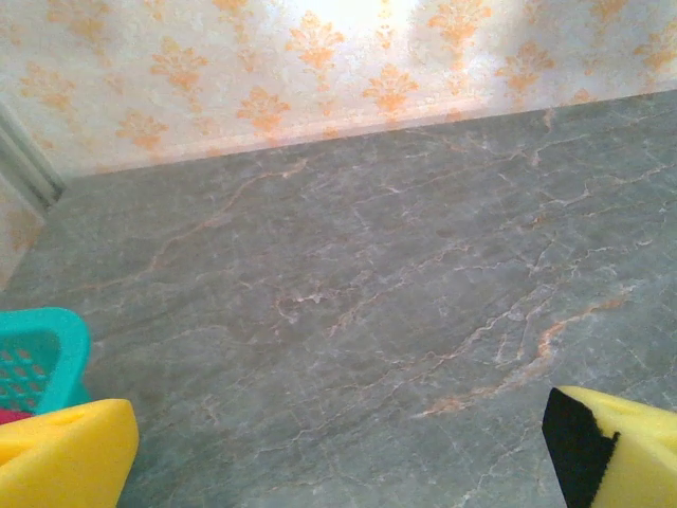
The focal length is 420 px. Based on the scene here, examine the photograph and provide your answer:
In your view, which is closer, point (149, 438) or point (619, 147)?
point (149, 438)

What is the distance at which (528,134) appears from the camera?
421 mm

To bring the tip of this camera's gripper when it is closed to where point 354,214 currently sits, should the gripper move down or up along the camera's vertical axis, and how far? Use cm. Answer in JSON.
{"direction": "up", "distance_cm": 7.2}

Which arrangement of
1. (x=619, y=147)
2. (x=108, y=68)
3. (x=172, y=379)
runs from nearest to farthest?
(x=172, y=379), (x=619, y=147), (x=108, y=68)

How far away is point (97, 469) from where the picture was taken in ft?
0.265

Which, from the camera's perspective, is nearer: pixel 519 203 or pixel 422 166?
pixel 519 203

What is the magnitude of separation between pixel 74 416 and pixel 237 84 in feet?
1.373

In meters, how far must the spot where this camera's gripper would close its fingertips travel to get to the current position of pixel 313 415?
0.184

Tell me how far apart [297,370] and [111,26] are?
36.6 cm

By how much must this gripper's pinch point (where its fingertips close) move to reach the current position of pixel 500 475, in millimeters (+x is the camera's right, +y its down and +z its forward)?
(91, 86, 133)

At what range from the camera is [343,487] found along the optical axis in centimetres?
23.4

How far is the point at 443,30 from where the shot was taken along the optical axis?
1.334ft

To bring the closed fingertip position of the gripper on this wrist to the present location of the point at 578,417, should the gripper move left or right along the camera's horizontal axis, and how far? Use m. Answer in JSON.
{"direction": "right", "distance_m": 0.047}

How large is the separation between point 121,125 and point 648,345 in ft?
1.726

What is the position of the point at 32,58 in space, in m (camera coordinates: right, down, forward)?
(-0.300, -0.195, 0.411)

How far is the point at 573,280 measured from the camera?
30.0 cm

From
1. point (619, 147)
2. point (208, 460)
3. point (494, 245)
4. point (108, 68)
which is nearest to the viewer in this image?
point (208, 460)

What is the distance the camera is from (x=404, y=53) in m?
0.421

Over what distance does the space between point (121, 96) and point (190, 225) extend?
0.562 ft

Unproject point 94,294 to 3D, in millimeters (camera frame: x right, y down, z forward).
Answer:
(-209, 35, 362)

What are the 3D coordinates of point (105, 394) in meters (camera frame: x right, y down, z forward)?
(-0.163, 0.100, 0.295)

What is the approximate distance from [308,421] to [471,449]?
9.8cm

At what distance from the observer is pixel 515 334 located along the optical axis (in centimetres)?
28.0

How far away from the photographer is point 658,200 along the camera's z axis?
0.338 metres

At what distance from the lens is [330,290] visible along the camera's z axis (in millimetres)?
328

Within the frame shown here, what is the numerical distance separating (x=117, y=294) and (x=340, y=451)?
23.5 centimetres

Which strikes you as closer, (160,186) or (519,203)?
(519,203)
